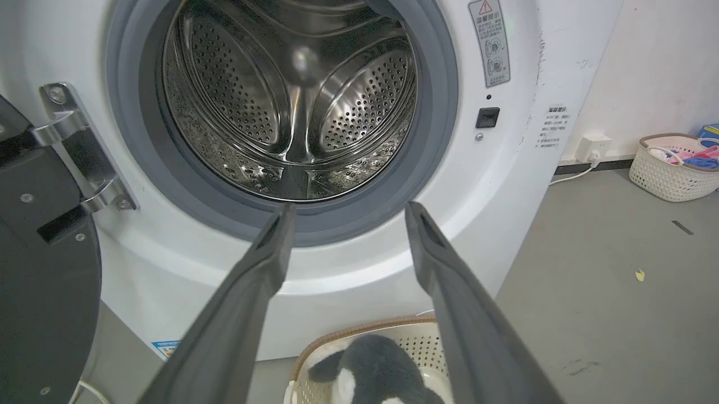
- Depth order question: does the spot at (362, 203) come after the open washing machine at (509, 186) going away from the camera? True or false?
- true
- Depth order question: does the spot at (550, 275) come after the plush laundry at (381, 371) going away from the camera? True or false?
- true
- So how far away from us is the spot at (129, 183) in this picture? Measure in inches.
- Looks like 12 in.
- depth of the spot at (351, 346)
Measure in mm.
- The depth is 394 mm.
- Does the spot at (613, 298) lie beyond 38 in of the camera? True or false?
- false
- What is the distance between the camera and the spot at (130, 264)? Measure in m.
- 0.34 m or so.
